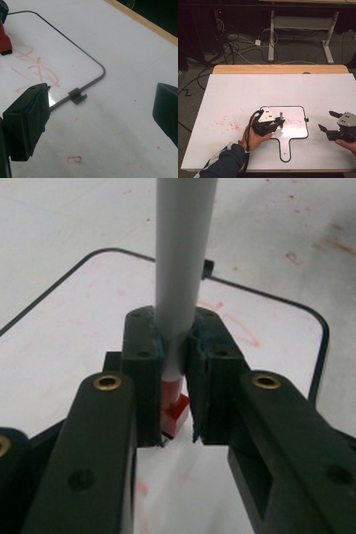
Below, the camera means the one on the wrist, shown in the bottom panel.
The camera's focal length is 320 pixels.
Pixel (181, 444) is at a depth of 13.8 cm.
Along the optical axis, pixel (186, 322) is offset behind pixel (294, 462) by 4.1 cm.
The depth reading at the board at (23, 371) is 15.6 cm.
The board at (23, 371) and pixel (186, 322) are 10.2 cm apart.
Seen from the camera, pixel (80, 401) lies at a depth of 6.8 cm.
